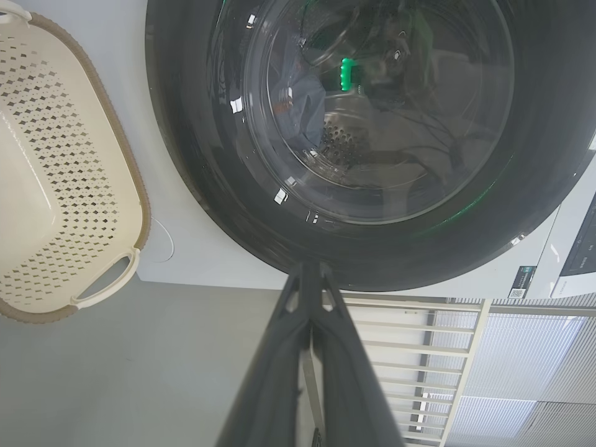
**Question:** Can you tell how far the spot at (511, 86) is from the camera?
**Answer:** Roughly 11.3 inches

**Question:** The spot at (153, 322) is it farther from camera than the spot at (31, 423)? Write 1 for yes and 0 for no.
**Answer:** 1

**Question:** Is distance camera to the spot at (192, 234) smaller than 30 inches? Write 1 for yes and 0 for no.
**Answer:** 1

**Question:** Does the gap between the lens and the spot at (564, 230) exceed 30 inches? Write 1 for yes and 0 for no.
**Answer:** 0

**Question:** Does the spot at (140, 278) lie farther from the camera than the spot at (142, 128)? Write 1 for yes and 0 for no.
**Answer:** 1

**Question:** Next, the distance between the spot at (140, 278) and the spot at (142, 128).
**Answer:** Roughly 11.9 inches

